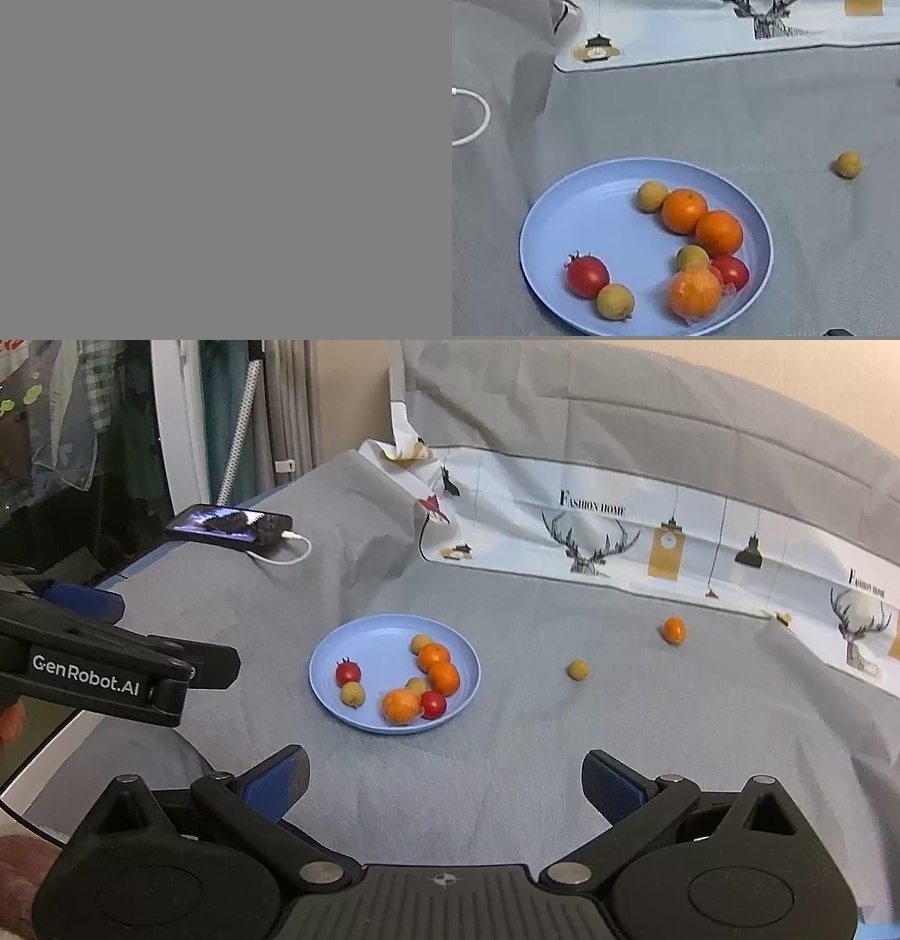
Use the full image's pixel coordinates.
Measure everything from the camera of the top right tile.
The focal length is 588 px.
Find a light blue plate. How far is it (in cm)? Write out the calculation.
Location: (566, 217)
Opposite edges: (518, 253), (774, 253)
Apparent size = 774 − 518 = 256 px
Real size ≈ 19.6 cm
Distance = focal length × real size ÷ apparent size = 588 × 19.6 ÷ 256 = 45.0 cm
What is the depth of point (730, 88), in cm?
65.4
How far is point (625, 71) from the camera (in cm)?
68.8
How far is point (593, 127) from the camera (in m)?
0.605
